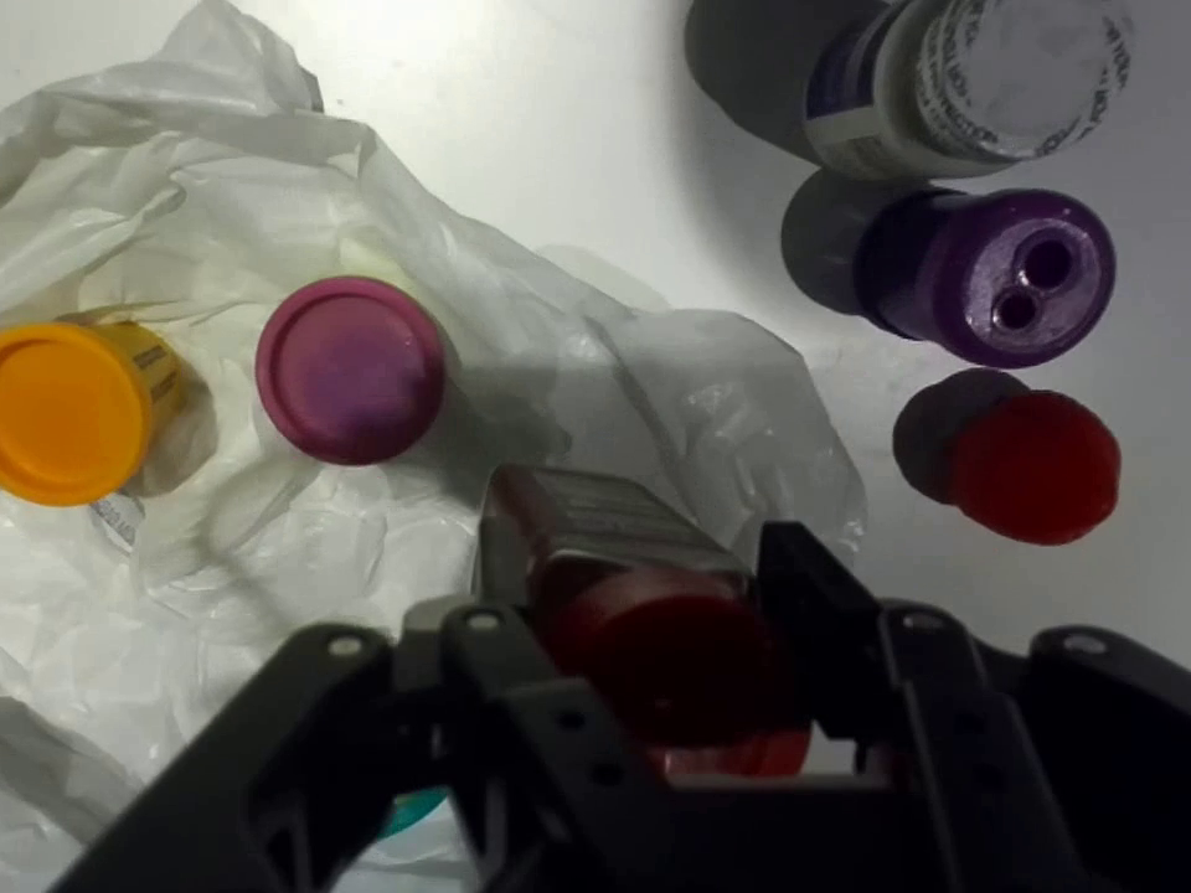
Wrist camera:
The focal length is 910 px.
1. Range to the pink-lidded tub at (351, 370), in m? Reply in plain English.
The z-distance from the camera to the pink-lidded tub at (351, 370) is 0.245 m.
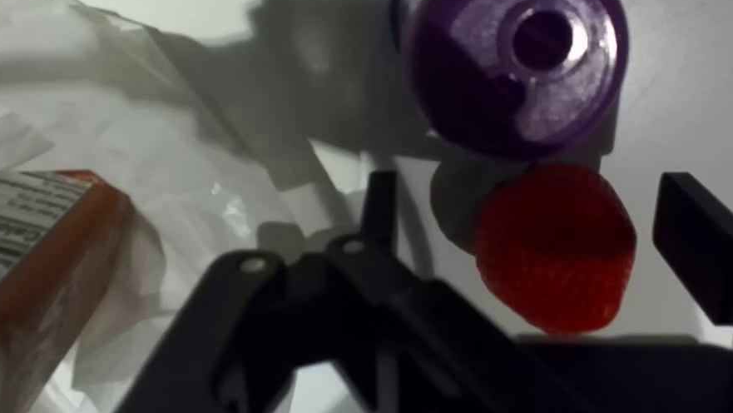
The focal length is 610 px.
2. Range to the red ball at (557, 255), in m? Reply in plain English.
The z-distance from the camera to the red ball at (557, 255) is 0.155 m.
